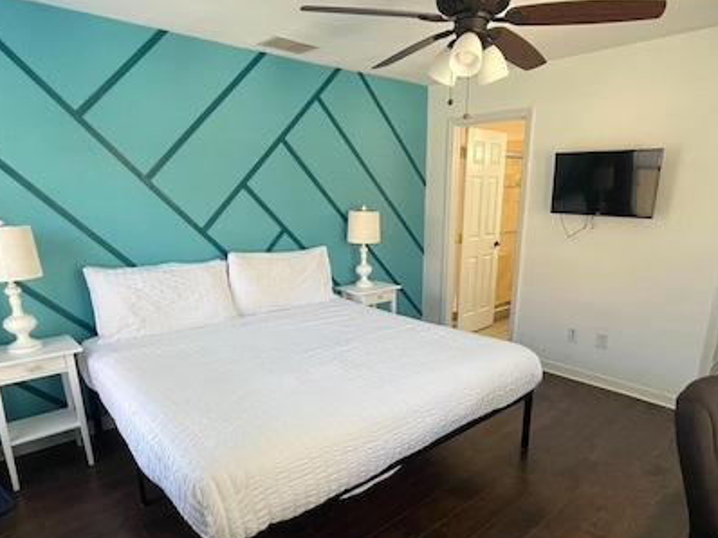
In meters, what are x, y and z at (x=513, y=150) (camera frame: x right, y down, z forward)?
(1.81, -1.31, 5.46)

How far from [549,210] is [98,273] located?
3.28m

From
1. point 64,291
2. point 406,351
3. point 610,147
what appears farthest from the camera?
point 610,147

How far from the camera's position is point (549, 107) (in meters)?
3.72

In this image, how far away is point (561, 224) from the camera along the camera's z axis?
3697 mm

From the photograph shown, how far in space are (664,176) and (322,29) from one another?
245cm

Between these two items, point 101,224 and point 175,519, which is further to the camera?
point 101,224

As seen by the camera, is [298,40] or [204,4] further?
[298,40]

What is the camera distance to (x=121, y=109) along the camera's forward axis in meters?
3.02

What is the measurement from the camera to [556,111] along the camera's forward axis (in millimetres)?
3679

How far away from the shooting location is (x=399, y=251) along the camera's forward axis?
185 inches

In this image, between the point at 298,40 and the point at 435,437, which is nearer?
the point at 435,437

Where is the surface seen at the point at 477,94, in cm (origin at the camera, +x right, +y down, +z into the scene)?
(106, -148, 424)

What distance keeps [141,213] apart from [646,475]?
11.2ft

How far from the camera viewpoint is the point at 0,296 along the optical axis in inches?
104

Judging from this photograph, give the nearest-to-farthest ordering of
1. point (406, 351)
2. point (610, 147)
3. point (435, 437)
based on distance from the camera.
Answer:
point (435, 437)
point (406, 351)
point (610, 147)

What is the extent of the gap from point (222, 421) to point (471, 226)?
11.9ft

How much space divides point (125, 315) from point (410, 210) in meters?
2.86

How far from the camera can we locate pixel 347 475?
1587mm

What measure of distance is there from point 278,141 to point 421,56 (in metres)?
1.23

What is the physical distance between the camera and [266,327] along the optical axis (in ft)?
9.54

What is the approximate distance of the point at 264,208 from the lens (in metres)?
3.67

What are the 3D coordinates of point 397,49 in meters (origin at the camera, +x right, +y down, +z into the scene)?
(0.29, -1.49, 3.43)
